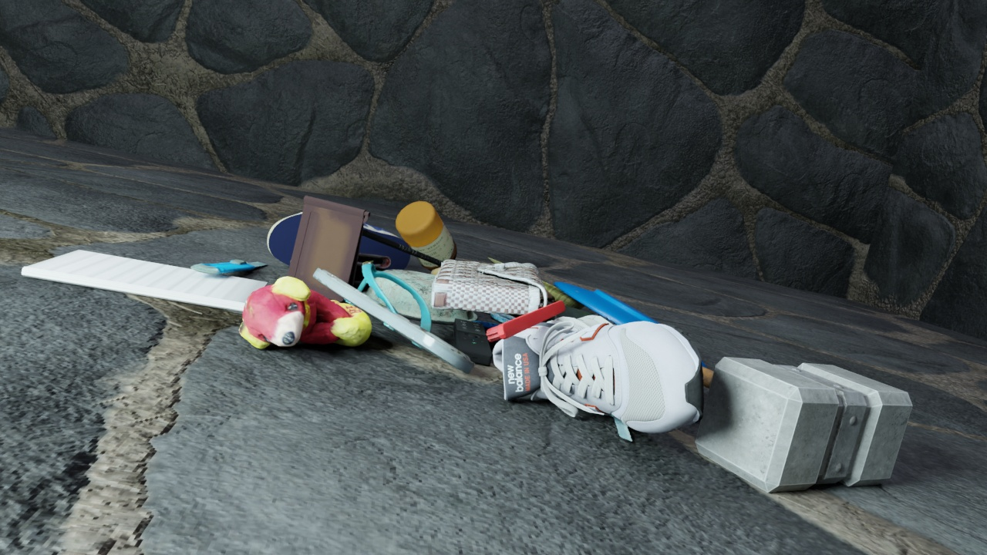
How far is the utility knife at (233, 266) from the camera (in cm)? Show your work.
Edge pixels: (195, 270), (265, 263)
True span across the view ≈ 8.9 cm
Apparent span = √((265 − 195)² + (270 − 263)²) = 70 px
Focal length ≈ 710 px
Depth = focal length × true span / apparent span = 710 × 8.9 / 70 = 90.3 cm
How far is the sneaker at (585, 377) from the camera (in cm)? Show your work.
Edge pixels: (493, 362), (702, 388)
True span across the view ≈ 17.9 cm
Apparent span = √((702 − 493)² + (388 − 362)²) = 211 px
Depth = focal length × true span / apparent span = 710 × 17.9 / 211 = 60.2 cm
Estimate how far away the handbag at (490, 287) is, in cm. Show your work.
Edge pixels: (432, 284), (547, 291)
True span across the view ≈ 13.3 cm
Apparent span = √((547 − 432)² + (291 − 284)²) = 115 px
Depth = focal length × true span / apparent span = 710 × 13.3 / 115 = 82.1 cm
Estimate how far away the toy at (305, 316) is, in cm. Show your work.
Edge pixels: (239, 329), (372, 325)
True span across the view ≈ 12.1 cm
Apparent span = √((372 − 239)² + (329 − 325)²) = 133 px
Depth = focal length × true span / apparent span = 710 × 12.1 / 133 = 64.6 cm
